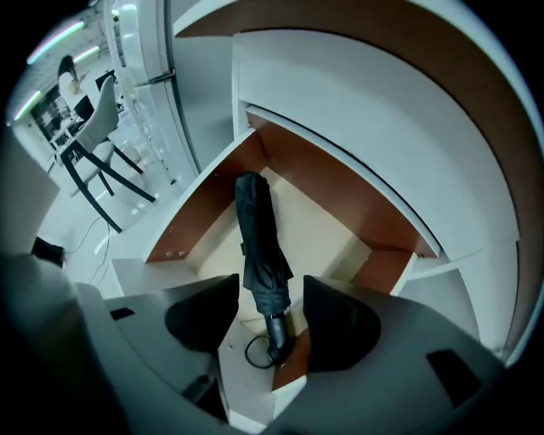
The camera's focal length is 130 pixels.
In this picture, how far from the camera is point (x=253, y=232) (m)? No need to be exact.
Estimated at 0.17 meters.
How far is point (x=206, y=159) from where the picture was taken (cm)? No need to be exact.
About 35 centimeters.
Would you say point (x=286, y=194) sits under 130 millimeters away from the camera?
No
